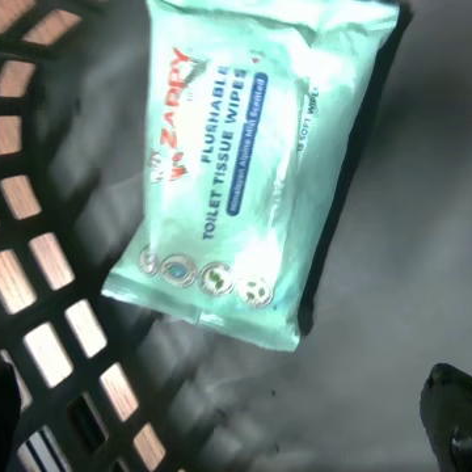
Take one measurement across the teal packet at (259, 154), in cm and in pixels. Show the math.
Real size ≈ 7.0 cm
Edge pixels: (146, 119), (336, 178)
Size in pixels = sqrt((336 - 146)^2 + (178 - 119)^2) = 199 px
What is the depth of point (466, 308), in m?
0.156
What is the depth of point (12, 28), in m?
0.149
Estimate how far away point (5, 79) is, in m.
0.169
